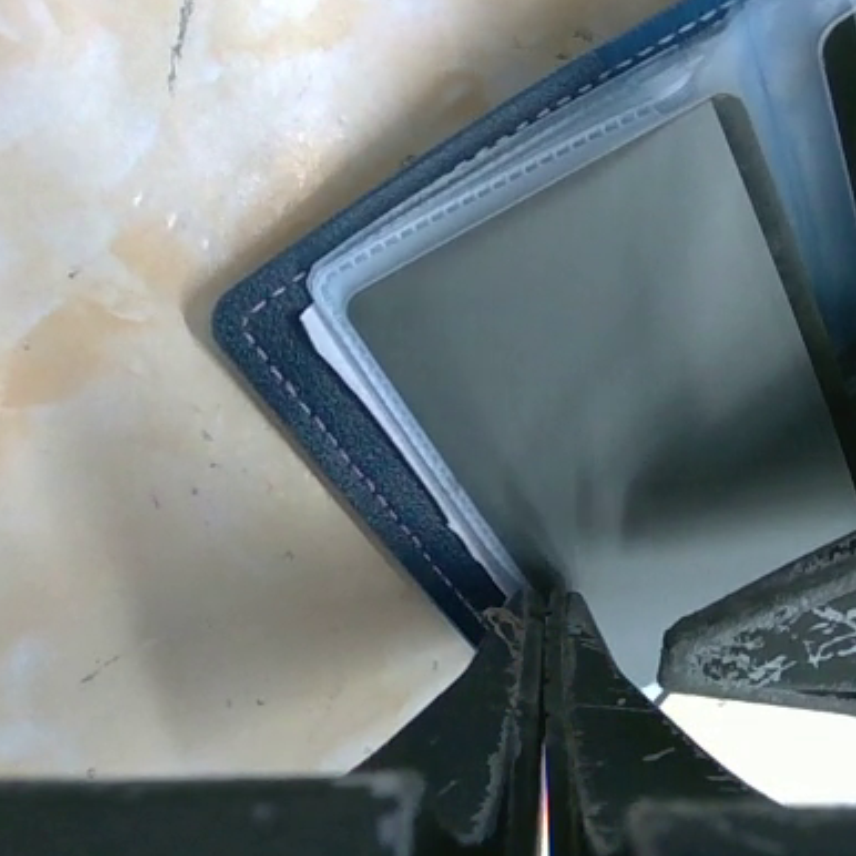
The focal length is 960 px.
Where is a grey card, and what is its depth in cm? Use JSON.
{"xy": [595, 342], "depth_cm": 13.2}
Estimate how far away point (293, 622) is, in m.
0.133
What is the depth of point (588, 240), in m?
0.125
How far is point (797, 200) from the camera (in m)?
0.132
